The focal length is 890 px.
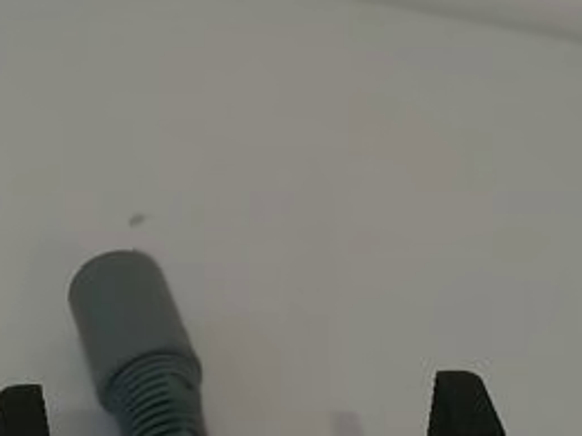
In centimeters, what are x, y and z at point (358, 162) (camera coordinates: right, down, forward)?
(2.1, -1.7, 29.6)

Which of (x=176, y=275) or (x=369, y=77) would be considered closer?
(x=176, y=275)

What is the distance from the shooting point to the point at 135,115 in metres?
0.305

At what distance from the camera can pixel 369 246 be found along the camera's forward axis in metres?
0.270

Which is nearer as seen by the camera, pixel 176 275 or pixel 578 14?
pixel 176 275

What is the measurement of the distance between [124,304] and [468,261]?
0.110 m

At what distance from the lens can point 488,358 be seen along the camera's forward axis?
24.5 centimetres

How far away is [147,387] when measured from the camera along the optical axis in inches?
7.64

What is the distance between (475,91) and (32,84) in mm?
158

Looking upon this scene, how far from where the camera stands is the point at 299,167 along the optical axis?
292 mm

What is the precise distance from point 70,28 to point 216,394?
176 millimetres

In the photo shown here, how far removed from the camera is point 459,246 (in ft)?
0.898

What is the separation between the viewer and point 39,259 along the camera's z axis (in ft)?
0.837

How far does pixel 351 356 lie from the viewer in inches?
9.49

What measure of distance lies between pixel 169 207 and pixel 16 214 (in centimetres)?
4.7

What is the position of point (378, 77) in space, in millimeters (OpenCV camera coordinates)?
(31, -50, 331)

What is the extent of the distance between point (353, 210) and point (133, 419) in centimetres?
11.5

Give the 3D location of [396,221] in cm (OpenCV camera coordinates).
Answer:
(3.2, 0.2, 27.9)

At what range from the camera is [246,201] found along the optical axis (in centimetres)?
27.9

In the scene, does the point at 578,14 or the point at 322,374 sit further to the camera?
the point at 578,14

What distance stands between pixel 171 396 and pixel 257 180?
0.107m
